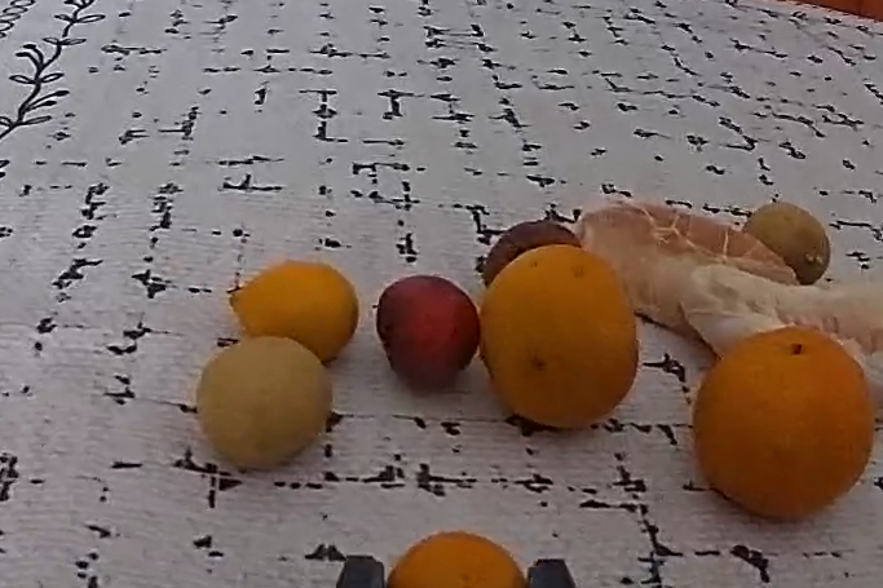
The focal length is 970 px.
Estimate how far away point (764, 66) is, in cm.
43.0
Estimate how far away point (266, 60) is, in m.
0.35
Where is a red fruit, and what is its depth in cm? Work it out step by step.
Position in the image: (423, 317)
Edge pixels: (409, 278), (452, 382)
Size in pixels = √((452 - 409)² + (382 - 278)²) = 113 px
Physical size ≈ 2.5 cm
Depth = focal length · physical size / size in pixels = 970 · 2.5 / 113 = 21.5 cm
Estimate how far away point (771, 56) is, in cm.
44.4
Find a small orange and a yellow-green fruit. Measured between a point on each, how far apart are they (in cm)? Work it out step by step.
Small orange: at (782, 416), depth ≈ 19.0 cm
Yellow-green fruit: at (265, 393), depth ≈ 18.6 cm
Difference across the image ≈ 10.4 cm
Depth difference = 19.0 - 18.6 = 0.4 cm
Total distance = √(difference across the image² + depth difference²) = √(10.4² + 0.4²) = 10.4 cm
